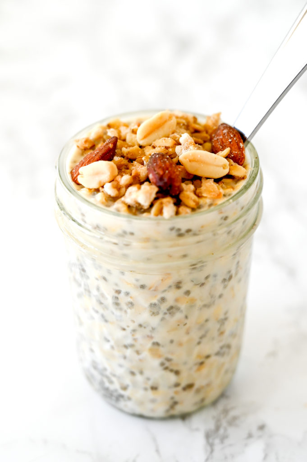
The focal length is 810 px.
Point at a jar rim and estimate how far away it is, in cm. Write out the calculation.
Position in the image: (141, 217)
Edges: (56, 166), (252, 184)
Size in the image = sqrt((252 - 56)^2 + (184 - 166)^2) = 197 px
Physical size: about 6.6 cm
Depth = focal length * physical size / size in the image = 810 * 6.6 / 197 = 27.1 cm
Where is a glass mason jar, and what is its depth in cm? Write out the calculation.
Position in the image: (159, 293)
Edges: (148, 113), (166, 416)
Size in the image = sqrt((166 - 148)^2 + (416 - 113)^2) = 304 px
Physical size: about 10.3 cm
Depth = focal length * physical size / size in the image = 810 * 10.3 / 304 = 27.4 cm
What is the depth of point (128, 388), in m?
0.300
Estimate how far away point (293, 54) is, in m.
0.263
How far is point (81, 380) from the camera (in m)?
0.327
